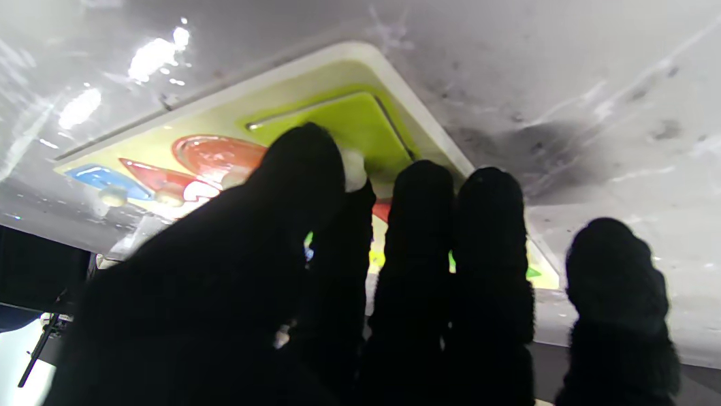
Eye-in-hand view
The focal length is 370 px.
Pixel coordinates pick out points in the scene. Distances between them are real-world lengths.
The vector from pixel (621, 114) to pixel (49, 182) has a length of 32.2 cm.
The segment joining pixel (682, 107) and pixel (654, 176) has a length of 2.9 cm.
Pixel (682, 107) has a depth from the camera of 7.5 cm.
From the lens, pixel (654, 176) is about 9.8 cm away.
